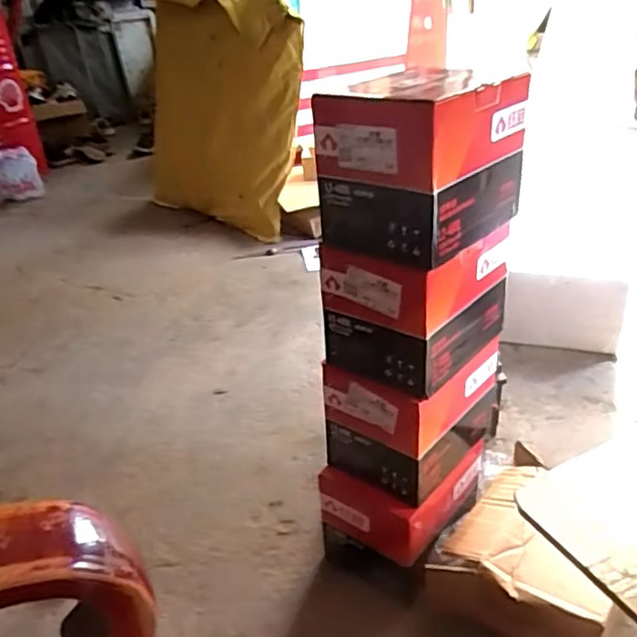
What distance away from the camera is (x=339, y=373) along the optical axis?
961mm

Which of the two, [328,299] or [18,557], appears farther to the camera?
[328,299]

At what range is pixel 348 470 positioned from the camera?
1058 mm

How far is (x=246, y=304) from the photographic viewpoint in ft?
6.791

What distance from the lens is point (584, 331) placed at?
5.145 feet

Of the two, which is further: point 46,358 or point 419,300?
point 46,358

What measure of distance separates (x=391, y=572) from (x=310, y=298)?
3.592 ft

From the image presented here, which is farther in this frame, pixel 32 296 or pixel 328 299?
pixel 32 296

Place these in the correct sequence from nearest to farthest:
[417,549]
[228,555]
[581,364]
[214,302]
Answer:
1. [417,549]
2. [228,555]
3. [581,364]
4. [214,302]

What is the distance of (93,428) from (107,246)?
1.269m

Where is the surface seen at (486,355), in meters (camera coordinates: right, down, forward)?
(0.273, 0.060, 1.013)

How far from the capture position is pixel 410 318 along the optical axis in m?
0.832

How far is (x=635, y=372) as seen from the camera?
5.469 ft

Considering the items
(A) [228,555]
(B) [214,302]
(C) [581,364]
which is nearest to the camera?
(A) [228,555]

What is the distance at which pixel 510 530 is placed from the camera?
38.74 inches

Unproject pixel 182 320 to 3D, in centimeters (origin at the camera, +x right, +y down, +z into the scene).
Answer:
(-42.8, 0.7, 195.9)

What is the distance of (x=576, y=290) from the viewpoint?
4.992 feet

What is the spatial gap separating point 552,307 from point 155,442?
1.035 m

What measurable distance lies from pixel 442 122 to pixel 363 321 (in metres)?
0.308

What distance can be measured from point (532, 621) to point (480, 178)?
0.622m

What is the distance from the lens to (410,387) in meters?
0.880

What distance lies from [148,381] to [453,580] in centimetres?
102.1

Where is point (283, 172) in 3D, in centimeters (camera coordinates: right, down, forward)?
(-13.5, -56.4, 240.7)
